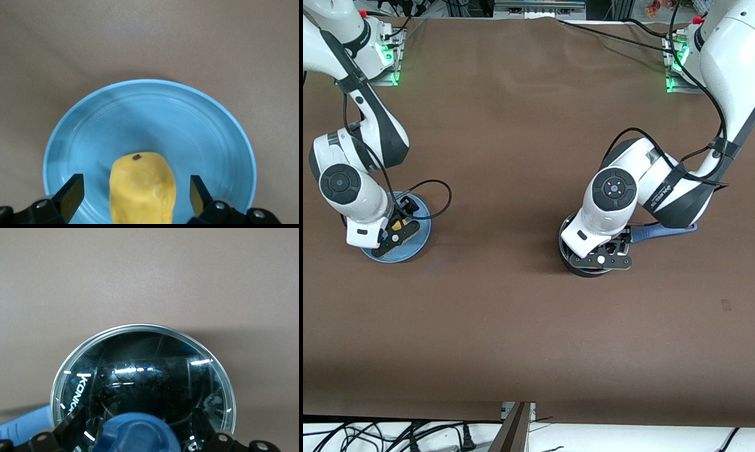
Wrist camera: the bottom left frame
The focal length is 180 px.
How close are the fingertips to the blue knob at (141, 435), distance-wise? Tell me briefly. 1.6 inches away.
